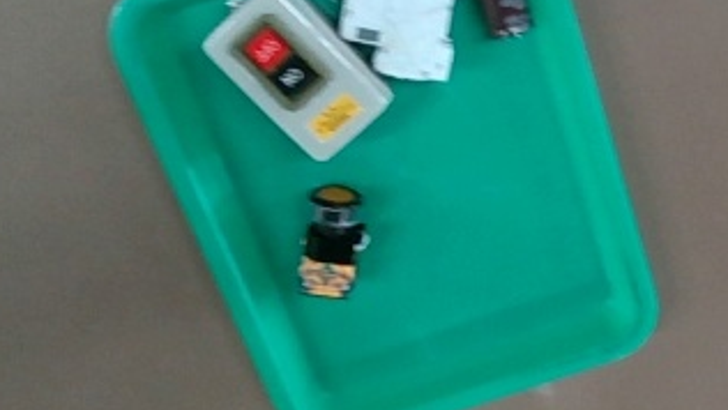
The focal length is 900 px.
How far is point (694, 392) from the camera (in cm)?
64.8
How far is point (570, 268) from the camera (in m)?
0.604
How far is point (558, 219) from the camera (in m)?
0.593
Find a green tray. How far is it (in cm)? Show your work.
Location: (503, 275)
Edge pixels: (193, 232), (597, 97)
Span in the image = sqrt((597 - 193)**2 + (232 - 97)**2) = 426 px
Actual span ~ 26.2 cm
Distance from the camera = focal length * actual span / span in the image = 900 * 26.2 / 426 = 55.4 cm
